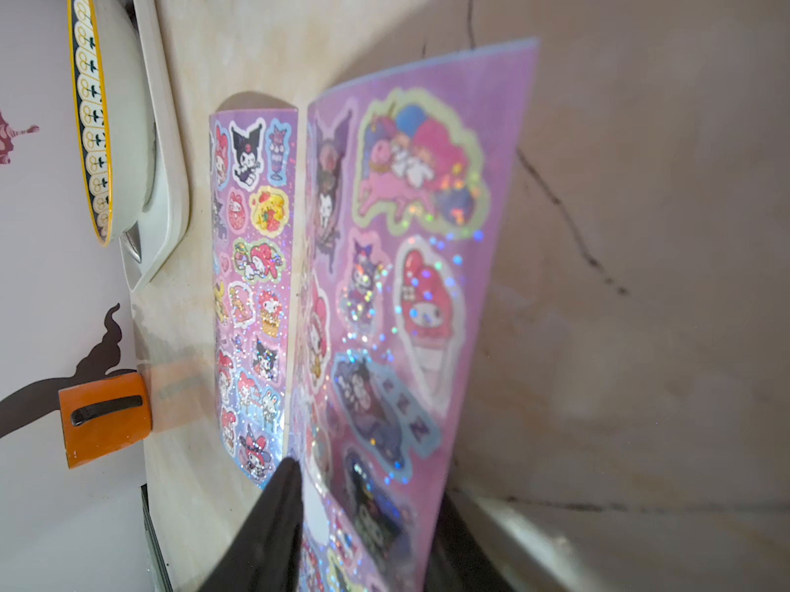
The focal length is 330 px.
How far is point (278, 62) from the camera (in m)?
0.12
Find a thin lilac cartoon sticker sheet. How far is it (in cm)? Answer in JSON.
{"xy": [253, 136], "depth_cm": 13.0}
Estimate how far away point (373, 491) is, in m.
0.08
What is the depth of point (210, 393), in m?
0.23
